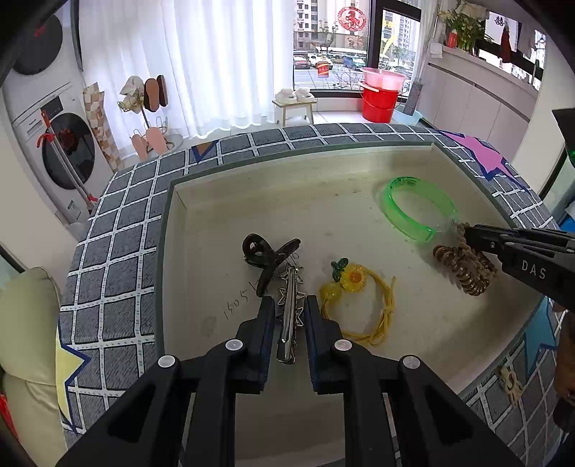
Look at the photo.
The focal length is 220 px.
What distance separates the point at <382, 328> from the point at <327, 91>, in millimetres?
Roughly 1940 mm
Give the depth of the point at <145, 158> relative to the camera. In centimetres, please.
Roughly 128.5 cm
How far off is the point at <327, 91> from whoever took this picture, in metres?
Roughly 1.503 m
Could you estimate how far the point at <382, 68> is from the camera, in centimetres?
Roughly 136.0 cm
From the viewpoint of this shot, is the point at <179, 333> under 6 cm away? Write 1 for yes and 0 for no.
0
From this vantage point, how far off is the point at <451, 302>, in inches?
Roughly 4.9 in
